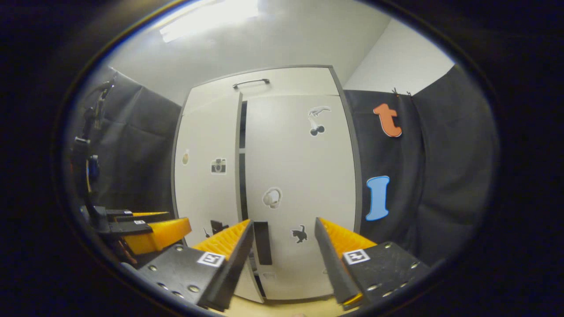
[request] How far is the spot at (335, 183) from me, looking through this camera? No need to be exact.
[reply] 0.28 m
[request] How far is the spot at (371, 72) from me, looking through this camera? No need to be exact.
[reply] 1.04 m
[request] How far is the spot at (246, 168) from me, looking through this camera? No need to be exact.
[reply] 0.30 m
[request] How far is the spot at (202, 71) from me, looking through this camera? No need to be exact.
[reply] 0.94 m
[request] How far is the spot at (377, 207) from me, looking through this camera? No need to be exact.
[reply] 0.67 m
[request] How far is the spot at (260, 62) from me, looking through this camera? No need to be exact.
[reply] 1.08 m
